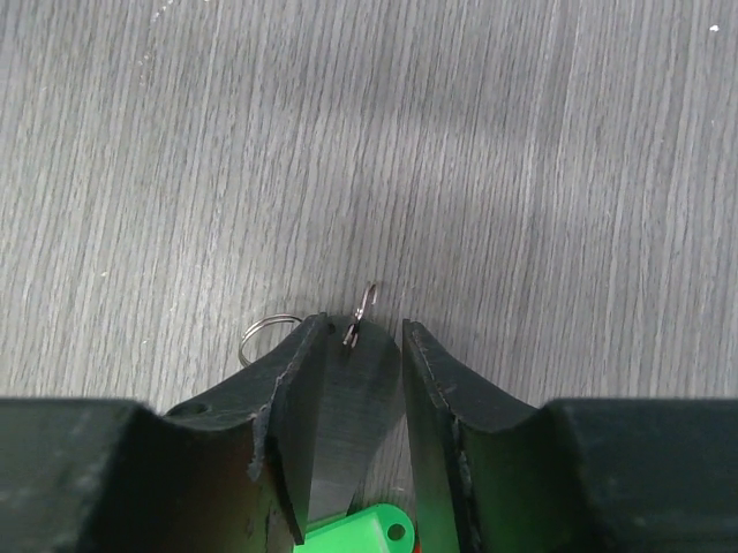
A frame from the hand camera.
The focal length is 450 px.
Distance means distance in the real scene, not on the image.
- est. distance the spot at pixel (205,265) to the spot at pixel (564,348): 131mm
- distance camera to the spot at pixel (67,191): 150mm
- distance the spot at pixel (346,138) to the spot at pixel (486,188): 53mm
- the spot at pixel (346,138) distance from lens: 159mm
